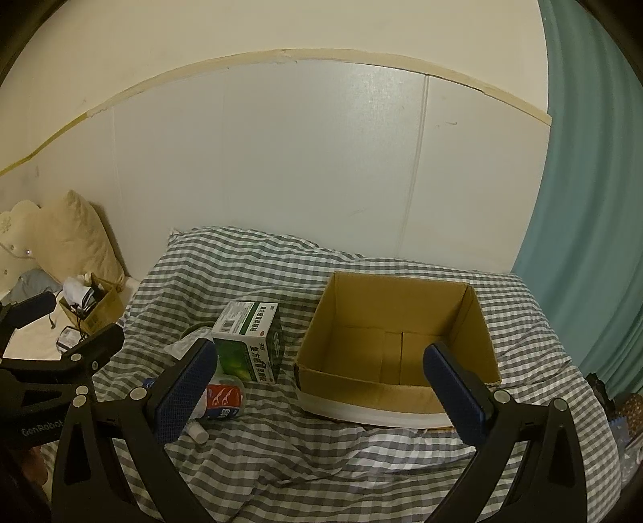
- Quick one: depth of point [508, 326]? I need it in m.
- About 0.367 metres.
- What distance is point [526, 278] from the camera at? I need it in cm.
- About 54.1 centimetres.
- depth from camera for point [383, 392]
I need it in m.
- About 0.206 metres.
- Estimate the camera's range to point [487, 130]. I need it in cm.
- About 35.7 centimetres.
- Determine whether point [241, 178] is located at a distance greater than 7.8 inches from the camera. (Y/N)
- Y.
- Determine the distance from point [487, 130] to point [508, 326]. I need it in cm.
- About 38.9 centimetres.
